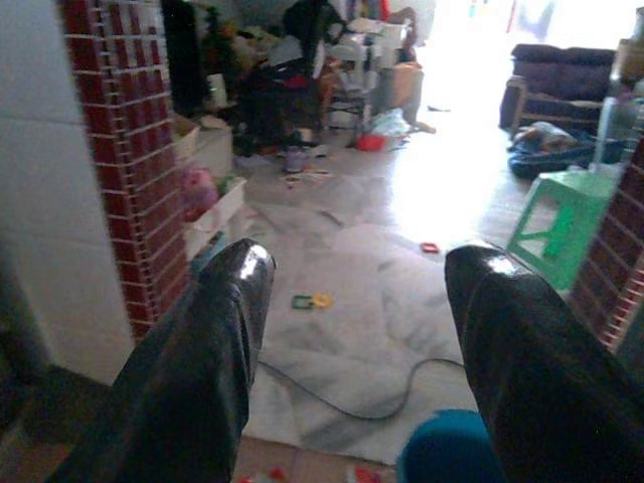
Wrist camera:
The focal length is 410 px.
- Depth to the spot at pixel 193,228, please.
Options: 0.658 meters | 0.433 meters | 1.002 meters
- 1.002 meters
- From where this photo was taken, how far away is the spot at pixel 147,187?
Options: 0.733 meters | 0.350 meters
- 0.733 meters
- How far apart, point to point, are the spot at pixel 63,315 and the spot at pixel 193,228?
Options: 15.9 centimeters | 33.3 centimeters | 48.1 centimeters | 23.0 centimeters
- 33.3 centimeters
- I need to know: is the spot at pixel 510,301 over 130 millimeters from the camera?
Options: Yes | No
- No
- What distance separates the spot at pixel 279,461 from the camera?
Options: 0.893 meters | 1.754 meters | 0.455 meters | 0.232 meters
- 0.893 meters
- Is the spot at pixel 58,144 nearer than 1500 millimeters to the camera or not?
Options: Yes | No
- Yes
